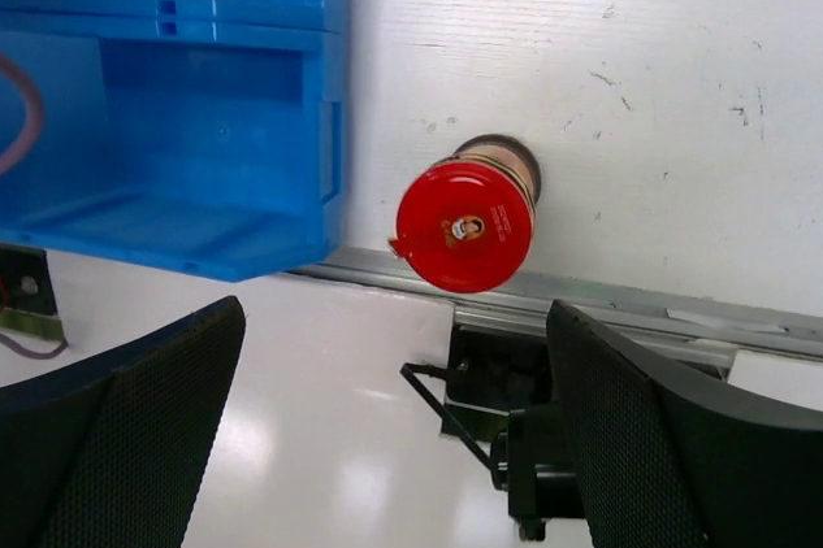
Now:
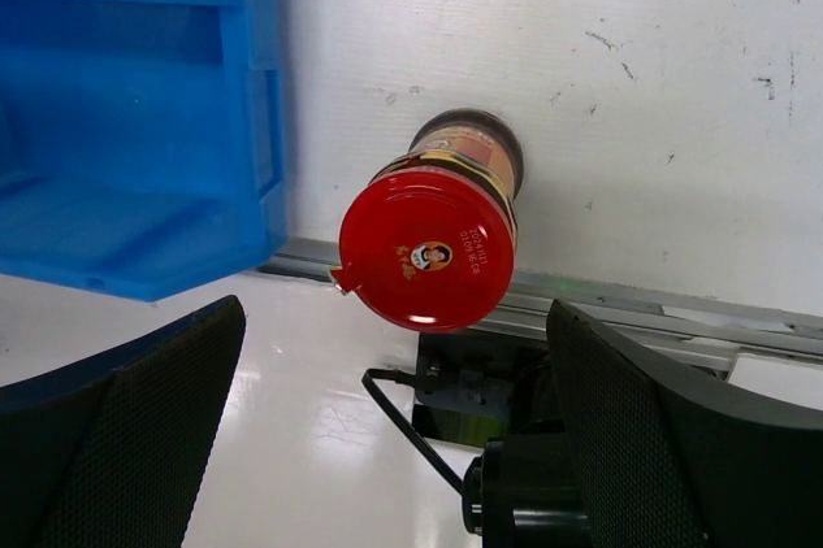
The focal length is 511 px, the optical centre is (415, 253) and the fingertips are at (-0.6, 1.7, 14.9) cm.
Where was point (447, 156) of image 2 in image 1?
[480, 156]
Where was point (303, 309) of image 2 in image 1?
[348, 312]
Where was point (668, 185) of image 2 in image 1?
[665, 198]
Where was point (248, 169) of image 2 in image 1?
[316, 180]
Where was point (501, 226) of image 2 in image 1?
[522, 206]
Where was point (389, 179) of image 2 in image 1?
[435, 171]
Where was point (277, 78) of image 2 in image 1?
[341, 110]
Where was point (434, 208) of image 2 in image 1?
[470, 189]
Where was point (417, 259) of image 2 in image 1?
[456, 231]
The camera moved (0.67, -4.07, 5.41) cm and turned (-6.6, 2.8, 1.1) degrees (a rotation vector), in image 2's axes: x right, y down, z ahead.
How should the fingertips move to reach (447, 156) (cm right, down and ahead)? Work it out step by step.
Match in image 1: (480, 156)
Lens distortion: small
Without the rotation = (480, 156) rotated by (6.6, -2.8, -1.1) degrees = (454, 93)
Disparity in y = 93 − 156 = -63 px
Pixels from centre = 93 − 253 = -160 px
Depth = (focal length × move down − pixels from centre × move ahead) ÷ disparity = (511 × (-4.07) − (-160) × 5.41) ÷ (-63) = (-2079.77 − (-865.6)) ÷ (-63) = -1214.17 ÷ (-63) = 19.3 cm
Right of the camera = (x − centre x) × depth ÷ focal length = (447 − 415) × 19.3 ÷ 511 = 1.2 cm
Down from the camera = (y − centre y) × depth ÷ focal length = (156 − 253) × 19.3 ÷ 511 = -3.7 cm
From the fingertips = (right, down, depth) − fingertips = (1.2, -3.7, 19.3) − (-0.6, 1.7, 14.9) = (1.8, -5.4, 4.4) cm
Is that point where the fingertips would close? no
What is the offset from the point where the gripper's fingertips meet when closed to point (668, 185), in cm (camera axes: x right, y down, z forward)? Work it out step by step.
Match in image 1: (665, 198)
Lens distortion: small
Without the rotation = (665, 198) rotated by (6.6, -2.8, -1.1) degrees = (638, 135)
Disparity in y = 135 − 185 = -50 px
Pixels from centre = 135 − 253 = -118 px
Depth = (focal length × move down − pixels from centre × move ahead) ÷ disparity = (511 × (-4.07) − (-118) × 5.41) ÷ (-50) = (-2079.77 − (-638.38)) ÷ (-50) = -1441.39 ÷ (-50) = 28.8 cm
Right of the camera ≈ 14.4 cm
Down from the camera ≈ -3.9 cm
From the fingertips = (right, down, depth) − fingertips = (14.4, -3.9, 28.8) − (-0.6, 1.7, 14.9) = (15.0, -5.6, 13.9) cm
Is that point where the fingertips would close? no
